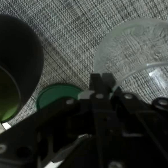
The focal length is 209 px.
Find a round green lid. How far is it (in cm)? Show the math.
Pixel: (54, 94)
Edges: (36, 99), (78, 87)
Apparent size = √((78 − 36)² + (99 − 87)²) = 44 px
Physical size ≈ 7.1 cm
Distance from the camera = focal length × physical size / apparent size = 209 × 7.1 / 44 = 33.7 cm
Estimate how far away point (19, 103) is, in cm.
19.7
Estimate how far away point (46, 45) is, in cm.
28.5
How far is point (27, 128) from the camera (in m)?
0.096
